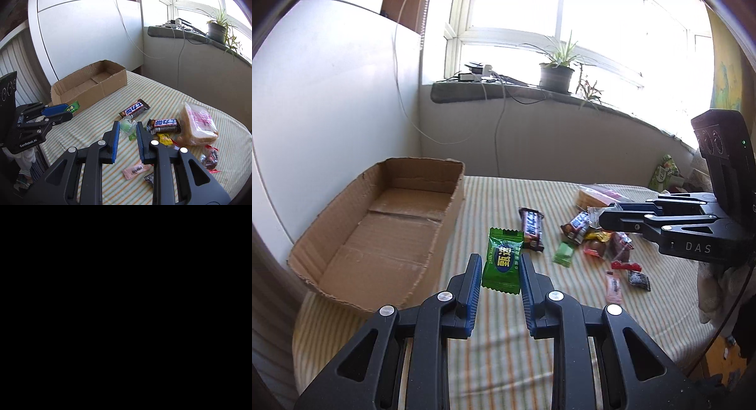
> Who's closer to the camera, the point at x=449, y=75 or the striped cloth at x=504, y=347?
the striped cloth at x=504, y=347
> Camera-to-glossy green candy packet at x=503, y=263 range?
12.2cm
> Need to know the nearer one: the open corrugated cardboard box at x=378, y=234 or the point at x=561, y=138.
the open corrugated cardboard box at x=378, y=234
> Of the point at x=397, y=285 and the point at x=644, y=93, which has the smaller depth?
the point at x=397, y=285
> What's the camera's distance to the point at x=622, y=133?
69.0cm
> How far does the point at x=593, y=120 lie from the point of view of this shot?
65.5cm
